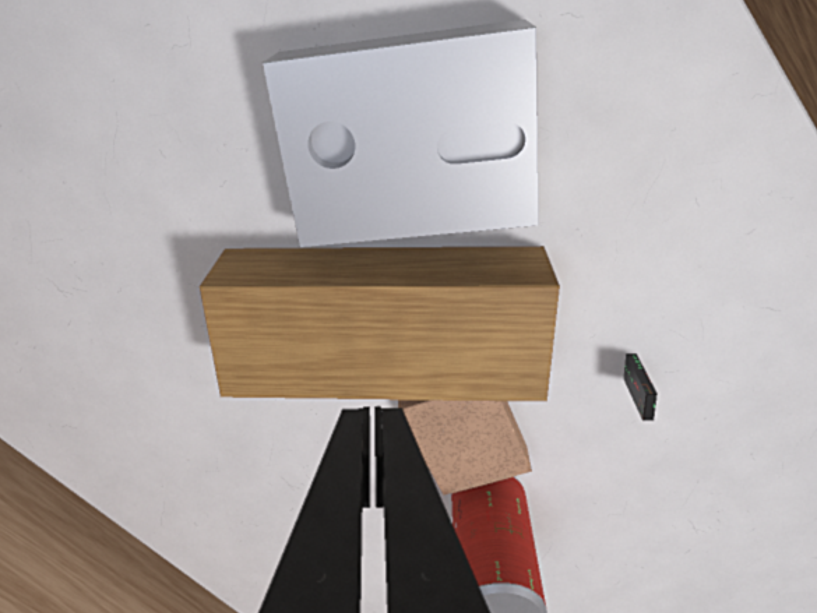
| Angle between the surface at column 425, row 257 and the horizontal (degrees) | 90° |
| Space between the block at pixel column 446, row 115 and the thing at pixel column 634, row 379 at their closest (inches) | 5.9 in |
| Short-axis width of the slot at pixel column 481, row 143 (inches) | 0.9 in |
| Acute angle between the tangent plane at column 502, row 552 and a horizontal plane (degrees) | 90° |
